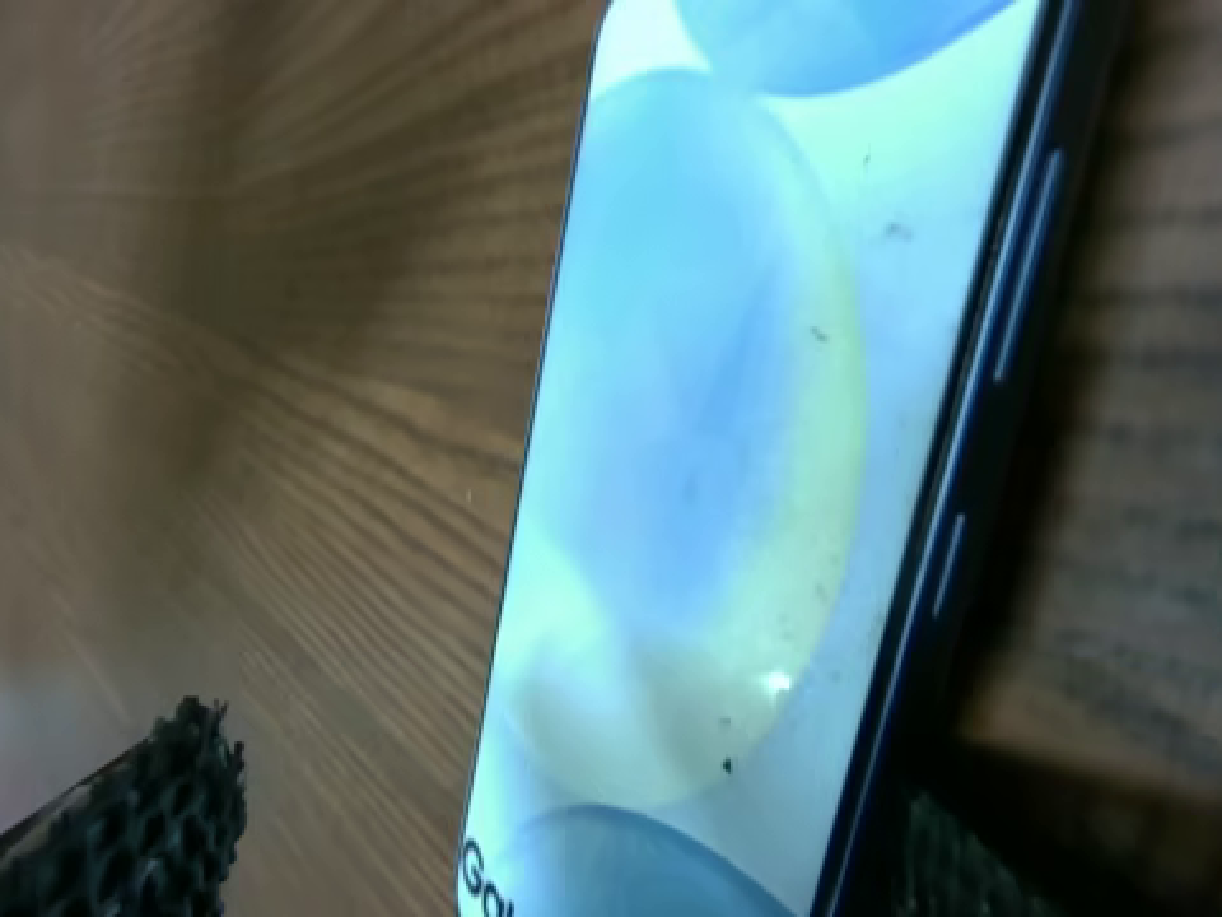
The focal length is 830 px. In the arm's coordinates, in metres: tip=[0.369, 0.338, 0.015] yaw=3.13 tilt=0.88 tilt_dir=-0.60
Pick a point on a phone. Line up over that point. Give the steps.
Phone: at (833, 141)
Going straight down, the gripper lands at: (639, 728)
Error right in the image ≈ 0.027 m
Error up in the image ≈ 0.068 m
Image right, in the arm's axes = (cos(yaw), sin(yaw)) = (cos(3.13), sin(3.13)) = (-1.000, 0.012)
Image up, in the arm's axes = (-sin(yaw), cos(yaw)) = (-0.012, -1.000)
Move = error right · image right + error up · image up = 0.027 · (-1.000, 0.012) + 0.068 · (-0.012, -1.000) = (-0.028, -0.068) m
Target = tip + move = (0.369, 0.338) + (-0.028, -0.068) = (0.341, 0.270) m
Length of the move = √((-0.028)² + (-0.068)²) = 0.074 m
Lined up to begin with (within 0.02 m)? 0.074 ≥ 0.02, so no
